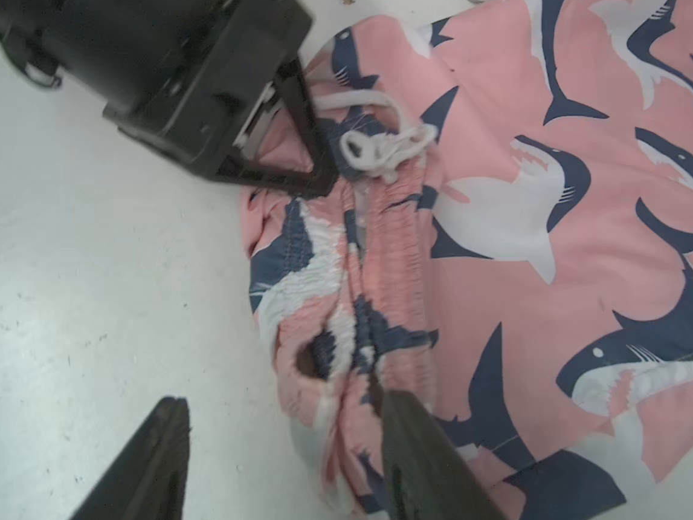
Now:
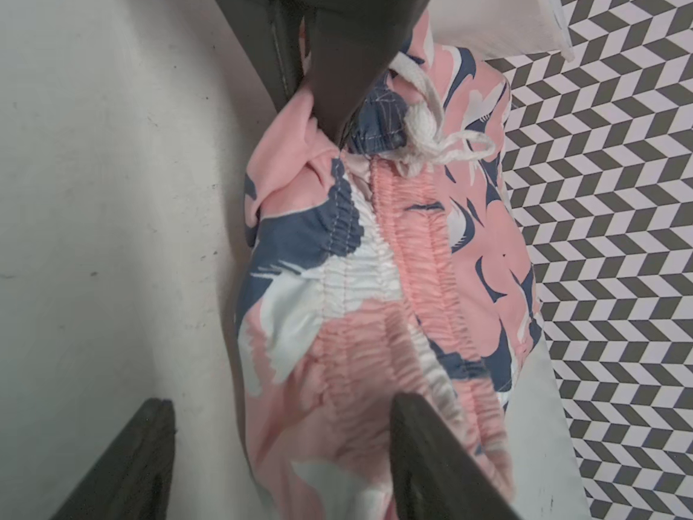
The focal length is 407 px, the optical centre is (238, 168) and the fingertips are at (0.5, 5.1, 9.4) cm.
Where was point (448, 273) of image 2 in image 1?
[412, 255]
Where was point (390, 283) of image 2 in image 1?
[329, 283]
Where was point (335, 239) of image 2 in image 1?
[290, 261]
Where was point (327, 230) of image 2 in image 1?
[283, 256]
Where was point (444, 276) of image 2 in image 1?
[409, 259]
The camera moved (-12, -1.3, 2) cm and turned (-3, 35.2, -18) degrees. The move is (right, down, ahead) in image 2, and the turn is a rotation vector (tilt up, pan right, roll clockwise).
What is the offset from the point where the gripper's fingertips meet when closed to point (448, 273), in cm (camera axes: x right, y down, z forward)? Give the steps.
In image 1: (412, 255)
Lens distortion: small
Corrected for the turn = (412, 255) rotated by (3, -35.2, 18) degrees = (124, 237)
Parallax in x = 124 - 448 = -324 px
Pixels from centre = 124 - 238 = -114 px
Depth = (focal length * move right - pixels from centre * move ahead) / parallax = (407 * (-12) - (-114) * 2) / (-324) = (-4884 - (-228)) / (-324) = -4656 / (-324) = 14.4 cm
Right of the camera: about 7.4 cm
Down from the camera: about 3.4 cm
From the fingertips = (right, down, depth) - fingertips = (7.4, 3.4, 14.4) - (0.5, 5.1, 9.4) = (6.9, -1.7, 5.0) cm
Is that point where the fingertips would close? no
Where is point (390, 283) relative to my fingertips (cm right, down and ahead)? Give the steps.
In image 1: (329, 283)
Lens distortion: small
Corrected for the turn = (329, 283) rotated by (3, -35.2, 18) degrees = (32, 250)
Parallax in x = 32 - 390 = -358 px
Pixels from centre = 32 - 238 = -206 px
Depth = (focal length * move right - pixels from centre * move ahead) / parallax = (407 * (-12) - (-206) * 2) / (-358) = (-4884 - (-412)) / (-358) = -4472 / (-358) = 12.5 cm
Right of the camera: about 4.6 cm
Down from the camera: about 3.3 cm
From the fingertips = (right, down, depth) - fingertips = (4.6, 3.3, 12.5) - (0.5, 5.1, 9.4) = (4.1, -1.8, 3.1) cm
Is that point where the fingertips would close? no
